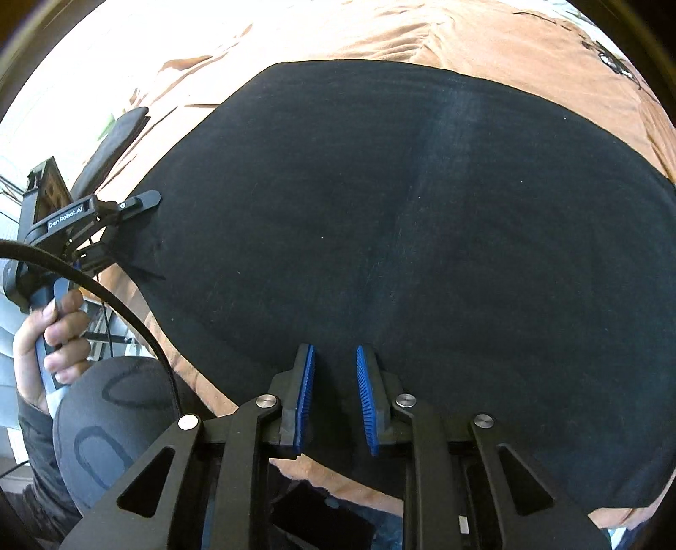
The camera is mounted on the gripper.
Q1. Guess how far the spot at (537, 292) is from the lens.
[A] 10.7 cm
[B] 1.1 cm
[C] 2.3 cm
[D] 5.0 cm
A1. A

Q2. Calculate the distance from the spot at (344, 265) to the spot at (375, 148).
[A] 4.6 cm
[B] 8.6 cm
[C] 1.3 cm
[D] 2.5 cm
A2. B

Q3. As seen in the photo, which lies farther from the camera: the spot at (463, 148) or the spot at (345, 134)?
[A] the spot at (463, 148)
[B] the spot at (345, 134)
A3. B

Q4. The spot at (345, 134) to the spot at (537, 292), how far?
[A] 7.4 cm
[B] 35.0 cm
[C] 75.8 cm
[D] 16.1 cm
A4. D

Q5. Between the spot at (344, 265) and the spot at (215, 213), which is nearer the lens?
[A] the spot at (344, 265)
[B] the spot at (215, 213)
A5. A

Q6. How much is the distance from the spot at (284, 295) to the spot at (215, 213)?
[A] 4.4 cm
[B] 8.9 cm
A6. B

